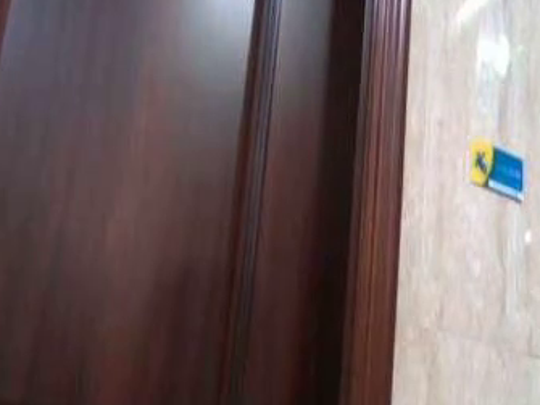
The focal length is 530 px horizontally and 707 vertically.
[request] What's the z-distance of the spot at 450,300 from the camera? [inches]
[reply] Somewhere near 33.7 in.
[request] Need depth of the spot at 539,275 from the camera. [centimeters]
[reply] 93.9 cm.
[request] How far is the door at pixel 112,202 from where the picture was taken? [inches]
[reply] Estimated at 30.3 in.
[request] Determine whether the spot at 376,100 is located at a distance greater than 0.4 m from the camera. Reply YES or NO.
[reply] YES
